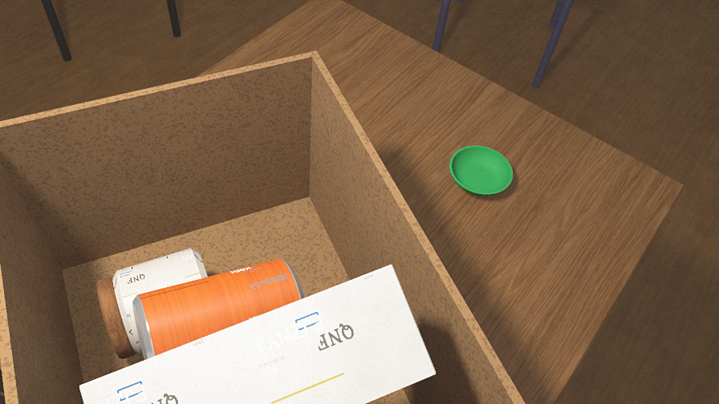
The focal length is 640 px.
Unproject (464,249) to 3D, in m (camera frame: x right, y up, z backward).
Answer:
(0.123, -0.056, -0.748)

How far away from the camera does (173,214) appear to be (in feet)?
2.279

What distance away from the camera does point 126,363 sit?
631 millimetres

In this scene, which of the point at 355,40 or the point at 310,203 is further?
the point at 355,40

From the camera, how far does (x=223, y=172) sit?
0.676 m

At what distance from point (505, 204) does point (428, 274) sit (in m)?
0.338

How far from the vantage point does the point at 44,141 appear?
549 millimetres

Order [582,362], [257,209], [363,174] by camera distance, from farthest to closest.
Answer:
[582,362]
[257,209]
[363,174]

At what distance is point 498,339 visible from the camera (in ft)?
2.234

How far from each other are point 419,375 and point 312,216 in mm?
386

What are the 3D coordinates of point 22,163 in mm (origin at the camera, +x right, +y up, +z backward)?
(-295, 34, -557)

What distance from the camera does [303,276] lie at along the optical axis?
0.707 metres

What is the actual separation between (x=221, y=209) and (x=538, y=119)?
1.498ft

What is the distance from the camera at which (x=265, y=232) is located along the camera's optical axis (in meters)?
0.738

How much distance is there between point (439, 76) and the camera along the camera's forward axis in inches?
36.57

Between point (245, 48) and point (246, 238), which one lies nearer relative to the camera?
point (246, 238)

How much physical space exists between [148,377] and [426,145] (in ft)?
1.771

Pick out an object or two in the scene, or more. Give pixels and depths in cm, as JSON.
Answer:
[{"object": "box", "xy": [289, 354], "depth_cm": 39.2}, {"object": "bowl", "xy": [481, 171], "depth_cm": 81.9}]
